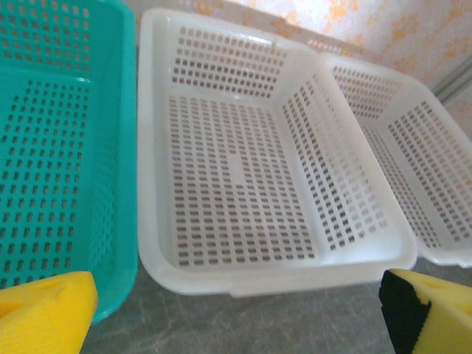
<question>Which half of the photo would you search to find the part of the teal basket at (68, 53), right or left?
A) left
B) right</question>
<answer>A</answer>
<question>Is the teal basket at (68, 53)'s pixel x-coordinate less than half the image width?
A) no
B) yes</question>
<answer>B</answer>
